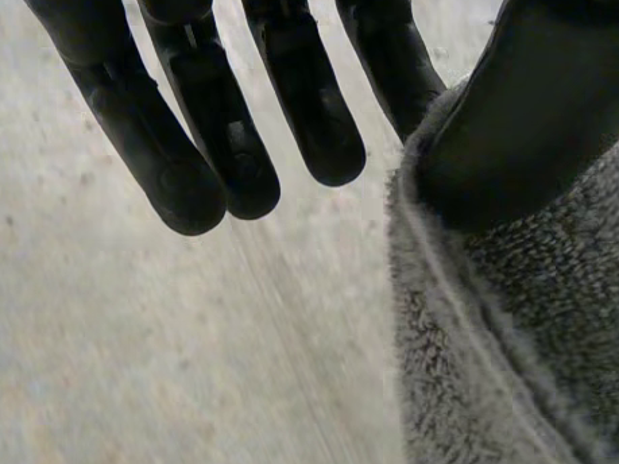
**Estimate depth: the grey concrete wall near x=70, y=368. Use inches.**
Approx. 25.1 in.

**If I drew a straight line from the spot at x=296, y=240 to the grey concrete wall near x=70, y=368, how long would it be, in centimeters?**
Approx. 32.4 cm.

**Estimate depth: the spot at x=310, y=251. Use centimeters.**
Approx. 75.7 cm.

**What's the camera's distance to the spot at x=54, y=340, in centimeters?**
Approx. 64.4 cm.

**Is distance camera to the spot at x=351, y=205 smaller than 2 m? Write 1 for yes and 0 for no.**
1

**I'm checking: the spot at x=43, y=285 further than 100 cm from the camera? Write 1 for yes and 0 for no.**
0

